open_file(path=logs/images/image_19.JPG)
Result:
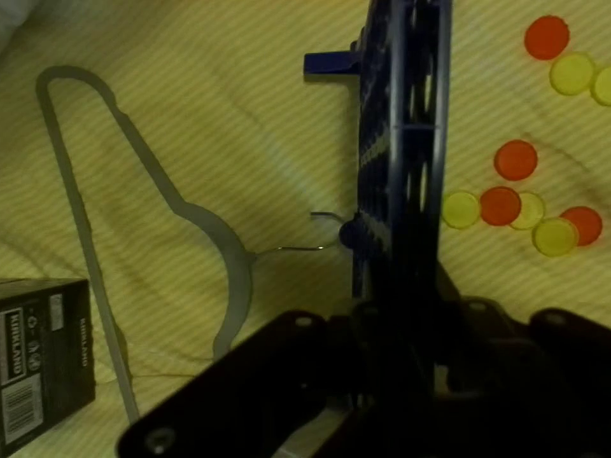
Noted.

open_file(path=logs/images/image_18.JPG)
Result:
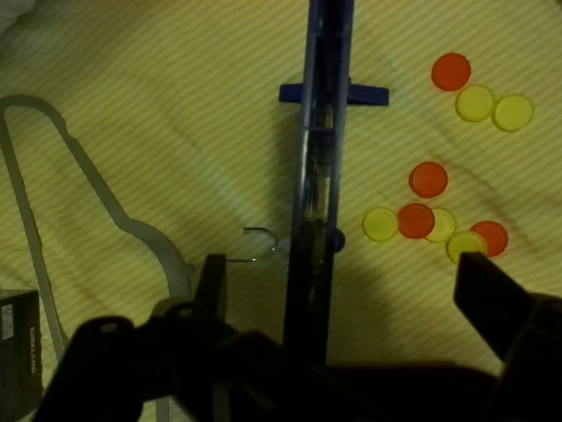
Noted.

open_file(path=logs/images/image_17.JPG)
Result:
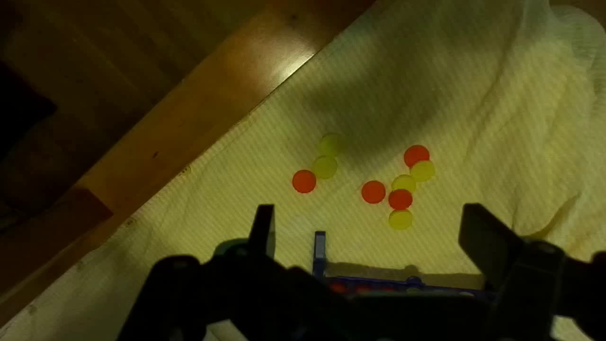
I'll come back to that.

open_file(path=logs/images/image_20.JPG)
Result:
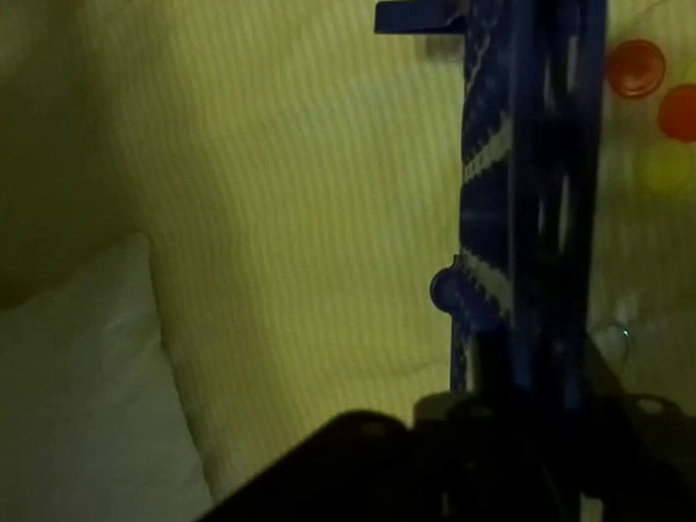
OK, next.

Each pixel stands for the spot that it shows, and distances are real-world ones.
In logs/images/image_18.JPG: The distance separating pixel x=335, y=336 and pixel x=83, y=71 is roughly 0.339 metres.
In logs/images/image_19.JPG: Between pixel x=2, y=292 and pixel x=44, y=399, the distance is 0.091 metres.
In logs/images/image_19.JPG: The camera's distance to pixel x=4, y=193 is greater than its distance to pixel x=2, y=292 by 0.068 metres.
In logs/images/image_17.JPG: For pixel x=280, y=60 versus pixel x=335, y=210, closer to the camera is pixel x=280, y=60.
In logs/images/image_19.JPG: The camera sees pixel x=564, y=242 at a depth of 0.362 metres.
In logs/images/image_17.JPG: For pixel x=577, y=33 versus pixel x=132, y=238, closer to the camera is pixel x=577, y=33.
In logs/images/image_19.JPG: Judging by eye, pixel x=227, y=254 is 0.401 metres from the camera.
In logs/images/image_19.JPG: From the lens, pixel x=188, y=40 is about 0.395 metres away.
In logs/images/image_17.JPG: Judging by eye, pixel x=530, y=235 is 0.456 metres from the camera.
